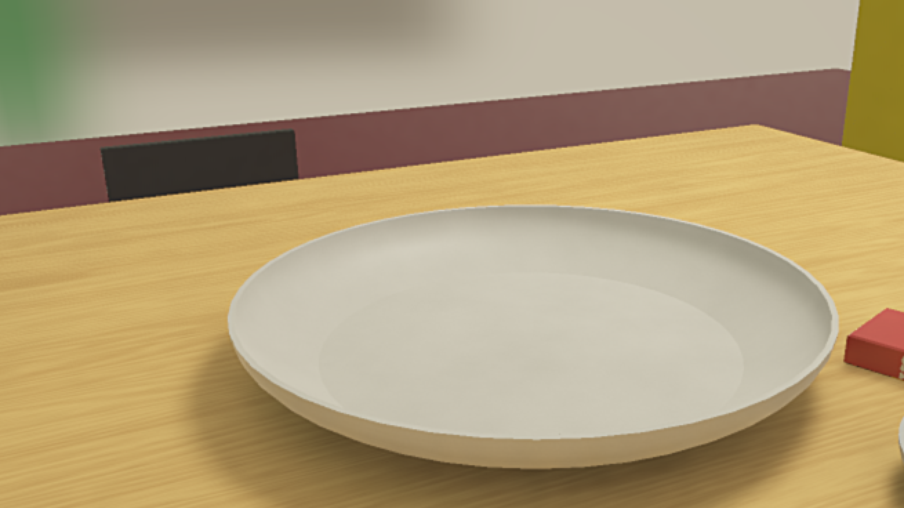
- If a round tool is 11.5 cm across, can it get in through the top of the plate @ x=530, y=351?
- yep
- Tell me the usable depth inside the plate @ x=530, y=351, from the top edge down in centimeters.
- 2.6 cm
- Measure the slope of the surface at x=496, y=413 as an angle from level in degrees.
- 0 deg
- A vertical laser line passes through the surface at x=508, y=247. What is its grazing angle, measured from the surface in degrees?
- 58 deg
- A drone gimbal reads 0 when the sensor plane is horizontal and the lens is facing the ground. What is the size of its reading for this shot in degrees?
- 71 deg
